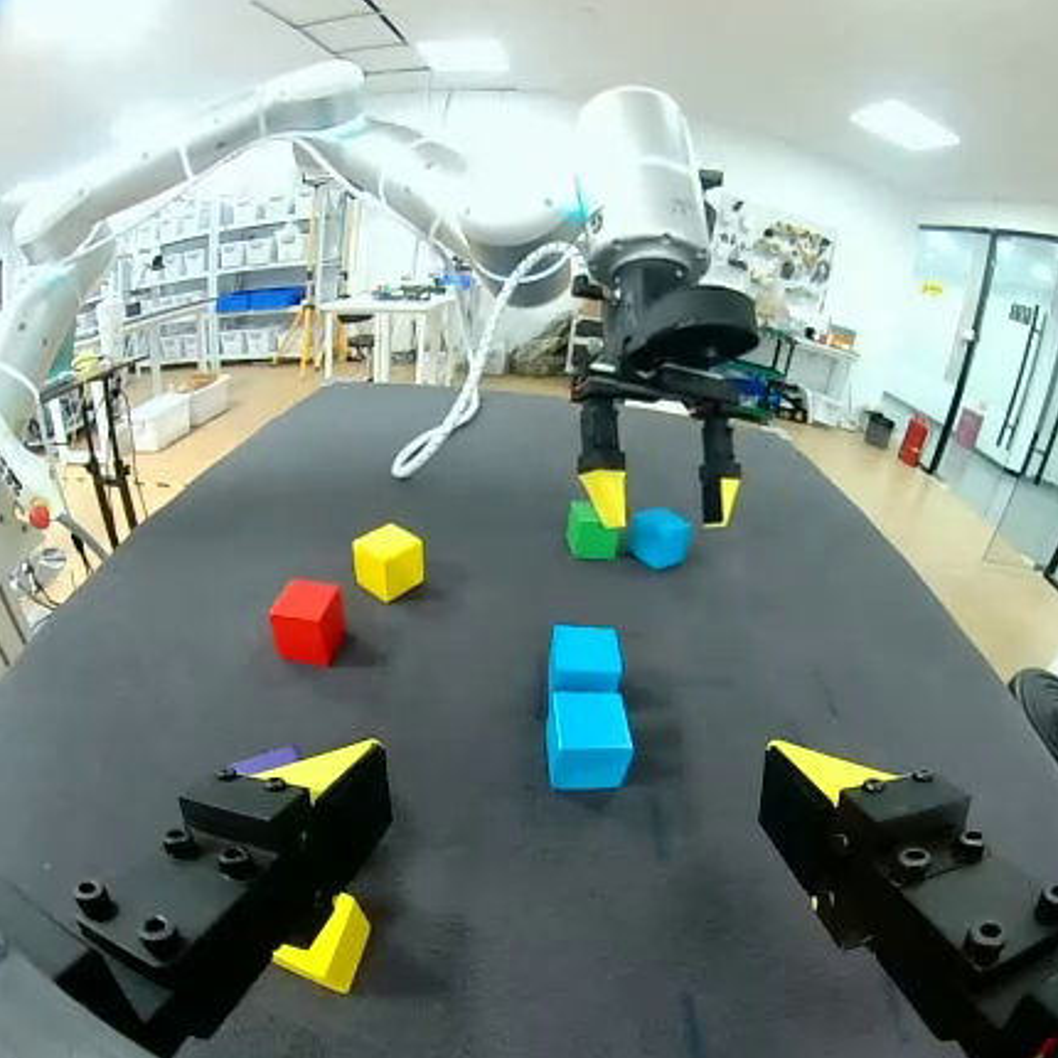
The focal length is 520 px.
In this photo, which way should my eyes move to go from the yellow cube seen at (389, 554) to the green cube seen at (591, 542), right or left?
Right.
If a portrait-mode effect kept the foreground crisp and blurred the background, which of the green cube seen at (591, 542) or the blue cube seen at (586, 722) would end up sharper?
The blue cube.
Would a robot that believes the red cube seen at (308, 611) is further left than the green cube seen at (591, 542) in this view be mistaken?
No.
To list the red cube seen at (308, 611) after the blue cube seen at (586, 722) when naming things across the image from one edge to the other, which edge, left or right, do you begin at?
Right.
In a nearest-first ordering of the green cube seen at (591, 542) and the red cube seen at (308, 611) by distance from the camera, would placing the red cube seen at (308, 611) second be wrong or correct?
Wrong.
